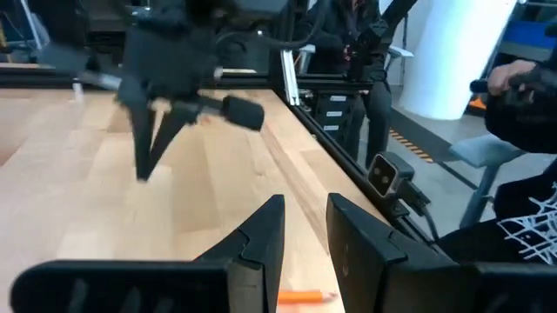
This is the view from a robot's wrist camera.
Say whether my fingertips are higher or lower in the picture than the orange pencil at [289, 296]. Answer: higher
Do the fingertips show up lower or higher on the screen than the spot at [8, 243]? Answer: higher
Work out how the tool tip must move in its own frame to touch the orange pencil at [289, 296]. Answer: 0.4 centimetres left, 12.9 centimetres down, 8.1 centimetres forward
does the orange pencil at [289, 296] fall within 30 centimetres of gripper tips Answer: yes
